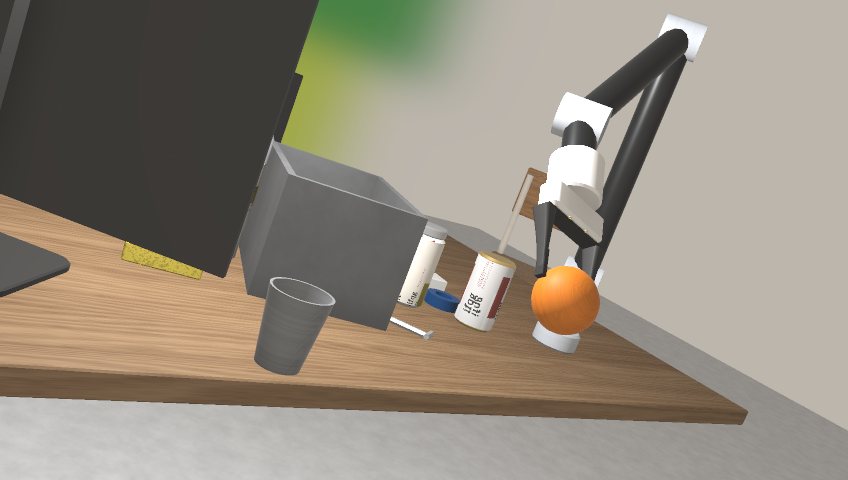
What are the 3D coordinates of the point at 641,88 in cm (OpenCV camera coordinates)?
(31.7, -22.1, 115.0)

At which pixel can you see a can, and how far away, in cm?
(485, 291), 127.5 cm

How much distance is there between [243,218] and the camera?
2.601ft

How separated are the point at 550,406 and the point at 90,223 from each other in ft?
2.103

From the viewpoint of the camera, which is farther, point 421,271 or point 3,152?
point 421,271

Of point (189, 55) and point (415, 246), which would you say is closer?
point (189, 55)

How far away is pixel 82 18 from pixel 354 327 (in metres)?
0.511

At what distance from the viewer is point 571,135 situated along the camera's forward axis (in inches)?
40.97

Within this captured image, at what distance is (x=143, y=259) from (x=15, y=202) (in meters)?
0.215

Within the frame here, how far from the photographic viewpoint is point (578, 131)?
104.0 centimetres

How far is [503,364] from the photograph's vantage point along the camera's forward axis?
116.3cm

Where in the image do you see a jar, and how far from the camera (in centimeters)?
(423,266), 125.9 centimeters

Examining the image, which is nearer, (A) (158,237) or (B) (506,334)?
(A) (158,237)

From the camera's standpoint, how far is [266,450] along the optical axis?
1.996 m

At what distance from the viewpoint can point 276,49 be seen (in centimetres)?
76.5

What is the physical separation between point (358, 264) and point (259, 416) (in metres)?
1.233

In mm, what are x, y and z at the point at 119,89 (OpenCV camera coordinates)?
(-301, -149, 780)

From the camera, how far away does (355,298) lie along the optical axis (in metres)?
1.083

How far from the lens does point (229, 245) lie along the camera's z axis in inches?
31.41
